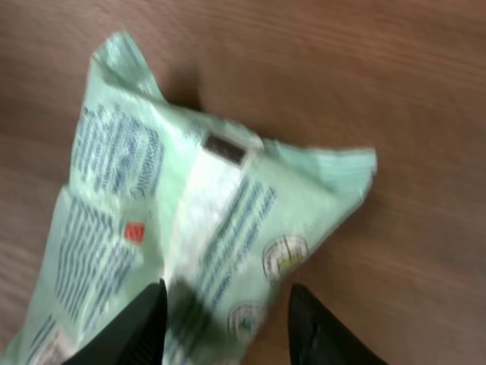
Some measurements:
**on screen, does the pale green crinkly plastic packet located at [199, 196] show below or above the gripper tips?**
above

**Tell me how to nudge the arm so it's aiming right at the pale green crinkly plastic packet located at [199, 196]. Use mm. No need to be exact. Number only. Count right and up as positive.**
-7, 27

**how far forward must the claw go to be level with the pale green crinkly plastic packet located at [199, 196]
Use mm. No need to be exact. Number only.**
10

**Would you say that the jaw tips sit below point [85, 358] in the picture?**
no

